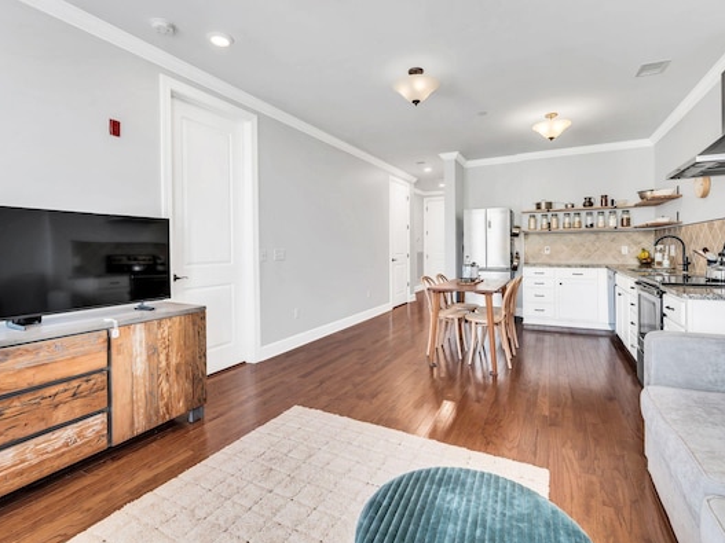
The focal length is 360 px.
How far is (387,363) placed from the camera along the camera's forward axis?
12.4 ft

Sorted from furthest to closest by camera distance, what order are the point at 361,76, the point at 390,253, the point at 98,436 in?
the point at 390,253 > the point at 361,76 > the point at 98,436

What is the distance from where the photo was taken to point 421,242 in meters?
8.93

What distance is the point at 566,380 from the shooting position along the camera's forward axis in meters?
3.18

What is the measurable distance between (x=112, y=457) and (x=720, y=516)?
2.73 m

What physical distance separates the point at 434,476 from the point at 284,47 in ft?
10.0

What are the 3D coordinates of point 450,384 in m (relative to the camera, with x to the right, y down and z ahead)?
(0.78, 0.99, 3.15)

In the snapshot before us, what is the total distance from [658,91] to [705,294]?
2.61 m

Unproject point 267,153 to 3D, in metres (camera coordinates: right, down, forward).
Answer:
(-1.03, -1.30, 3.97)

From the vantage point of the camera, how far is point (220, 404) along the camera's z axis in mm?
2868

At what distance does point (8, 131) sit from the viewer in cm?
215

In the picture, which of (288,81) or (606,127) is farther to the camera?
(606,127)

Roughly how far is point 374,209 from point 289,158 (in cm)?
225

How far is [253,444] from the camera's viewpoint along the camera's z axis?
224cm

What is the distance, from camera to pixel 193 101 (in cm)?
323

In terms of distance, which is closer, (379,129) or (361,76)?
(361,76)

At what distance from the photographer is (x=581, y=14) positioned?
7.79 ft

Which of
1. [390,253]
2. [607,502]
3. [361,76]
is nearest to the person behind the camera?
[607,502]

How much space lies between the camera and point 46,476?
6.34ft

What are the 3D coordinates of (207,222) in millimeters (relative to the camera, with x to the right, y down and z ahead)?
(-1456, -471, 3441)

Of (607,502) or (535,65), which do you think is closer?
(607,502)

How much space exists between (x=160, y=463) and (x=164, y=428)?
47 centimetres

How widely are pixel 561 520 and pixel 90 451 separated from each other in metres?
2.29
